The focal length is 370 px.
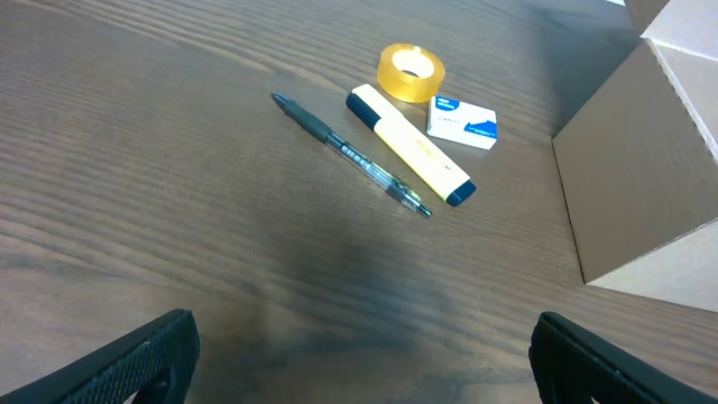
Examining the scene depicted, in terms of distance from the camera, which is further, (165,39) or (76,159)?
(165,39)

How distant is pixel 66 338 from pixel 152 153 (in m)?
0.111

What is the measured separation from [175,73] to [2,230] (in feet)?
0.473

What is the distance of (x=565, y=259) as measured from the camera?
24.8 cm

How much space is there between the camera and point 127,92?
0.811 feet

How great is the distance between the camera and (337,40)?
1.074 feet

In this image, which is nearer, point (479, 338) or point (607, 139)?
point (479, 338)

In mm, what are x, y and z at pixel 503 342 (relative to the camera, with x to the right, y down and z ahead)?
(80, 80, 207)

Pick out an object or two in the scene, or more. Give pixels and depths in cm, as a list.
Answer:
- table (359, 365): 18.5 cm

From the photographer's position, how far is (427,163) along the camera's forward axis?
252mm

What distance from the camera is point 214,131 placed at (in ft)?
0.803

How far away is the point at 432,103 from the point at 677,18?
0.160 m

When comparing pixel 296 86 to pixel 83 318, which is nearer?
pixel 83 318

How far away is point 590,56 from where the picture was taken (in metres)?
0.414

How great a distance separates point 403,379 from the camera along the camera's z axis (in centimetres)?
18.6

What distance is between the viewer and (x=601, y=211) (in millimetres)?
237

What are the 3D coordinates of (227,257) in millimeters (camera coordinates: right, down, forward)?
(-75, 30, 201)

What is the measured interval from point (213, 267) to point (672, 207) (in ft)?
0.801
